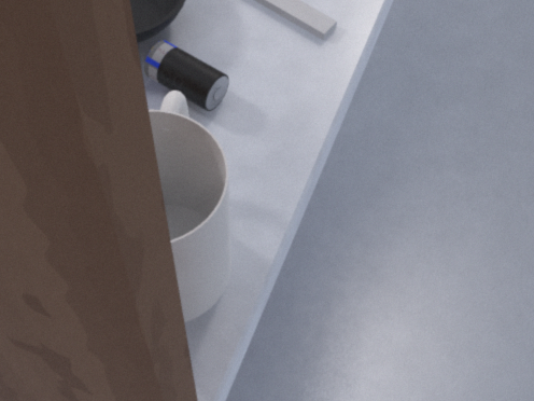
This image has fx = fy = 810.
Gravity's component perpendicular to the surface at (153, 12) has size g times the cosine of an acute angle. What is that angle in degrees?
1
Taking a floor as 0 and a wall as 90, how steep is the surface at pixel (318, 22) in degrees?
1
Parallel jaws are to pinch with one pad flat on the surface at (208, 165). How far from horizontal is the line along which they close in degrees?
0
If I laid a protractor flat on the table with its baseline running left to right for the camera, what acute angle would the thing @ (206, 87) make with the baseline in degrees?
35
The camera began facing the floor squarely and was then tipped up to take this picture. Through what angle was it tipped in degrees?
32
